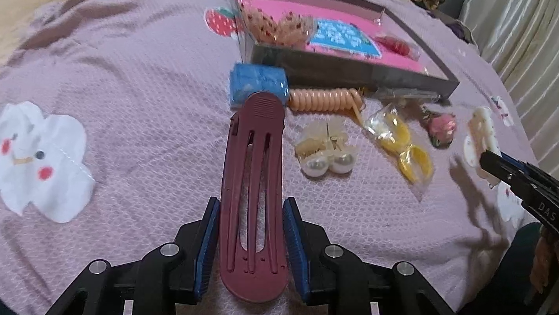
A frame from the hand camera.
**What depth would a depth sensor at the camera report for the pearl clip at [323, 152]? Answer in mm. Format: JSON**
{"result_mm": 163}

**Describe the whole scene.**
A gripper with black and blue fingers is positioned around a long maroon hair clip on a pale purple cloth with cartoon prints. Small accessories and wrapped items lie beyond it, next to an open box with a pink interior. Another gripper is partly visible at the right edge, near a pale curtain.

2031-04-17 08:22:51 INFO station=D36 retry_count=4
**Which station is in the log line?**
Station D36.

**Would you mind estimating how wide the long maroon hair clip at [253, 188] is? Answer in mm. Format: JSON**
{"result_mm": 31}

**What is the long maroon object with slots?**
It is a hair clip.

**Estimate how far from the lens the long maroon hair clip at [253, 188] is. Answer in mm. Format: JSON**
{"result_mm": 117}

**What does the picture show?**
It shows a robot gripper at a long maroon hair clip on a cloth-covered surface, with small accessories and a box nearby.

